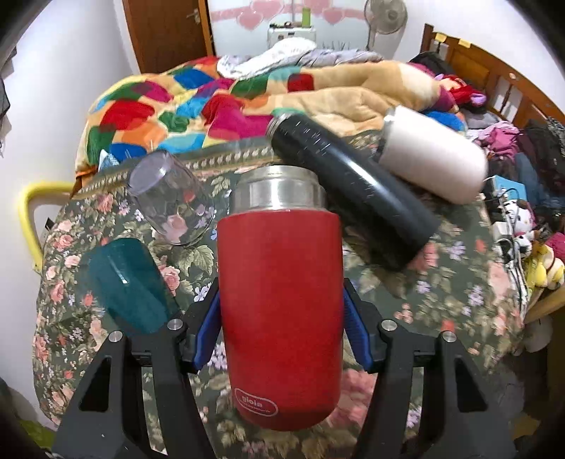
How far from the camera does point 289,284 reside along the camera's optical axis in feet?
0.262

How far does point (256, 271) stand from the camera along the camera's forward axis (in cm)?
8.2

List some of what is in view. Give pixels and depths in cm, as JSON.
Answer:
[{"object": "red cup", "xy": [281, 300], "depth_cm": 7.9}, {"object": "floral cloth", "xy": [441, 304], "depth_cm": 16.1}]

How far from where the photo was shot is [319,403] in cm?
7.4

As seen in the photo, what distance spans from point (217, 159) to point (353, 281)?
328 millimetres

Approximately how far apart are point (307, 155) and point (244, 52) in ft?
6.254

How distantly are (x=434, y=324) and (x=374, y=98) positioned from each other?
21.29 inches

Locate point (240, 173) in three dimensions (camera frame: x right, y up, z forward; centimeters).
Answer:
(-5.1, 6.5, 25.3)

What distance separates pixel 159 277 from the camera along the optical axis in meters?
0.158

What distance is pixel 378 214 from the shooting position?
0.158 meters

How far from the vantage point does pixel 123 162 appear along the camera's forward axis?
362 mm

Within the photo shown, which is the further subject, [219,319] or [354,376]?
[354,376]

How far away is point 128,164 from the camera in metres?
0.359

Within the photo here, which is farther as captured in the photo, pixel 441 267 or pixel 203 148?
pixel 203 148

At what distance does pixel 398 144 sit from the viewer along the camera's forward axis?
7.47 inches

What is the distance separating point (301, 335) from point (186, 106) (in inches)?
27.92

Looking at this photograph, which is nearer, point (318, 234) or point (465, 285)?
point (318, 234)

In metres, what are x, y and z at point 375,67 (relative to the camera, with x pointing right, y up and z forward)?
(0.261, 0.454, 0.450)
